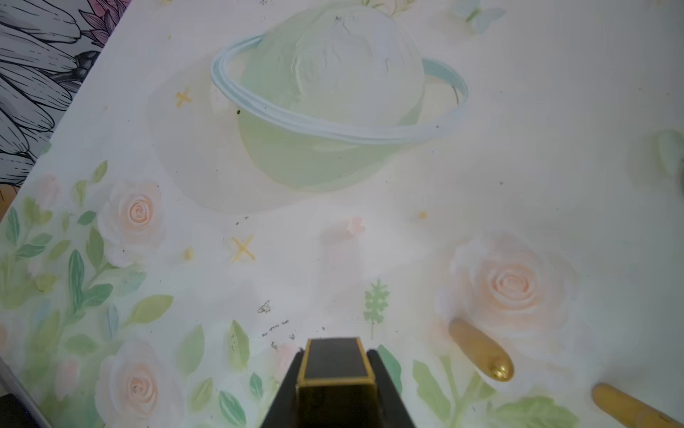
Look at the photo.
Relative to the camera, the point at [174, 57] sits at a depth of 29.1 cm.
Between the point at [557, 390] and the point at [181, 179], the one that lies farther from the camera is the point at [181, 179].
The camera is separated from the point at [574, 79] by 20.8 cm.
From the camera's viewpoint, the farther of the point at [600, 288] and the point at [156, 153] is the point at [156, 153].
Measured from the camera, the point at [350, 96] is 24.4 cm away.
